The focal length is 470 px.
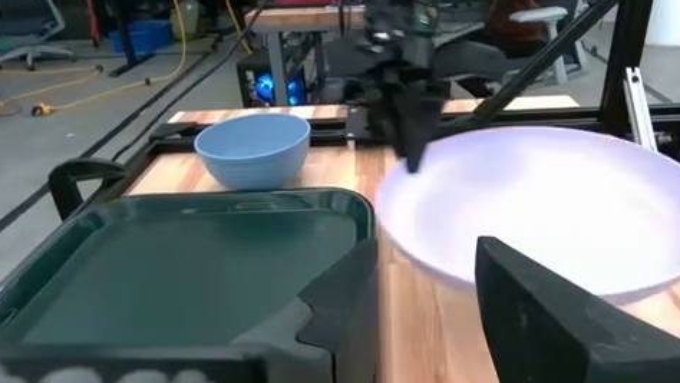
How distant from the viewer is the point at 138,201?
1.968 feet

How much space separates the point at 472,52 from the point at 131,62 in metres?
4.784

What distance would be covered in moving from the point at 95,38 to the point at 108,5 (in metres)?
0.803

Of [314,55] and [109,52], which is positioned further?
[109,52]

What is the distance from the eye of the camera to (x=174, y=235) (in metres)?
0.558

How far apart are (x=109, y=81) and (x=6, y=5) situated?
1.354 meters

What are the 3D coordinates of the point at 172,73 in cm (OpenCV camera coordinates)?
(-145.2, -103.6, 420.9)

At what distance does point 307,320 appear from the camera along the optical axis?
0.068 m

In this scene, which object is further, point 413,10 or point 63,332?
point 63,332

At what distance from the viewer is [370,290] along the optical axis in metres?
0.082

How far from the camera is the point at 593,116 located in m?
0.732

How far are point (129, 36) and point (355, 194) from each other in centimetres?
466.8

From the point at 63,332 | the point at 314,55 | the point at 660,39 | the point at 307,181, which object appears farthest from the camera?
the point at 660,39

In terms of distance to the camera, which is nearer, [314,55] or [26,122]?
[314,55]

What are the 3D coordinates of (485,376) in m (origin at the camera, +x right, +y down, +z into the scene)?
(0.113, 0.143, 0.352)

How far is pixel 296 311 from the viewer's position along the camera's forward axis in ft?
0.232

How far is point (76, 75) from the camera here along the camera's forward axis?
4.399 meters

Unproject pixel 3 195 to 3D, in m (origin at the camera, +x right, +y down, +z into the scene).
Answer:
(-1.712, 0.019, 2.556)

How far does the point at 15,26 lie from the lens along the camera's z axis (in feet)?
15.044

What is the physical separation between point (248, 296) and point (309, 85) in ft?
8.367

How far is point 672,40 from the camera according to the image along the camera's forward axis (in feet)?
12.835

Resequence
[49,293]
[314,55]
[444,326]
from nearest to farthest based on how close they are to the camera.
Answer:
1. [444,326]
2. [49,293]
3. [314,55]

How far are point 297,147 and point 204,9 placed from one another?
15.482 ft
